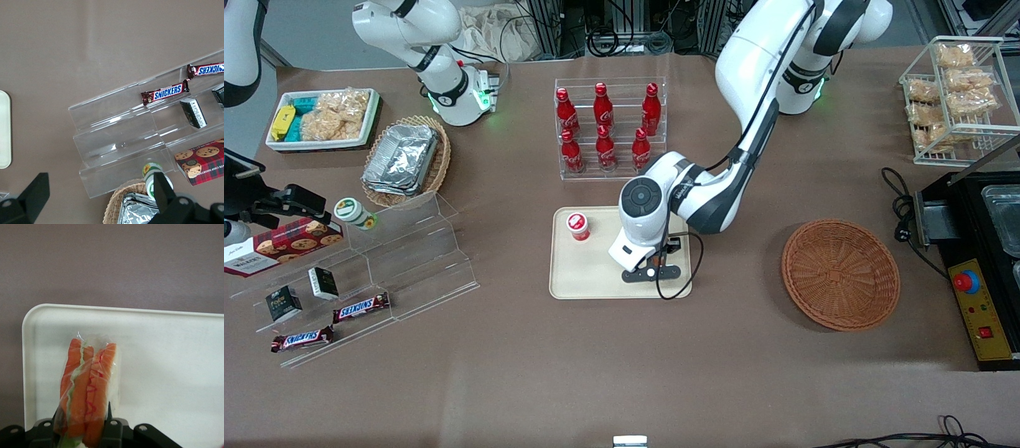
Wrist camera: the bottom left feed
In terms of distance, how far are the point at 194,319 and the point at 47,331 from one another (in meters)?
0.188

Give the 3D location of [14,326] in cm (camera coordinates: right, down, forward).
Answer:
(-13.2, -1.2, 24.2)

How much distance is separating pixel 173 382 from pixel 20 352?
21.2 cm

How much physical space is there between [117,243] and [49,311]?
120mm

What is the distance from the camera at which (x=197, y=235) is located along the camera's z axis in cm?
21.6

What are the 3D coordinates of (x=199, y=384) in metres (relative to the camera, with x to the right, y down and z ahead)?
(0.115, 0.064, 0.238)

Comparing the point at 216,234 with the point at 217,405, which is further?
the point at 217,405

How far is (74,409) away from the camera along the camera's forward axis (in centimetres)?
13.2

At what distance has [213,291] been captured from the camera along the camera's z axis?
224 millimetres

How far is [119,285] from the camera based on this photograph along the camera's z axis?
22.8cm

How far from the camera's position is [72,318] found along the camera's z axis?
0.766 feet

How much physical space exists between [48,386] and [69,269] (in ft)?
0.522

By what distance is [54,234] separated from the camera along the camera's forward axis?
224 mm

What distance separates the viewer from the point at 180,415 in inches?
9.63

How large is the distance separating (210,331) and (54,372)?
20.9 centimetres

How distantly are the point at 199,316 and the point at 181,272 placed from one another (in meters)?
0.058

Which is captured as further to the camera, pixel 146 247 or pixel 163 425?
pixel 163 425

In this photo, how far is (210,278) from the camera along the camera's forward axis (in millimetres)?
222

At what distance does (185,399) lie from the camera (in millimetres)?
241

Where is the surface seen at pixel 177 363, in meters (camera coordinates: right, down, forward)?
(0.085, 0.035, 0.236)
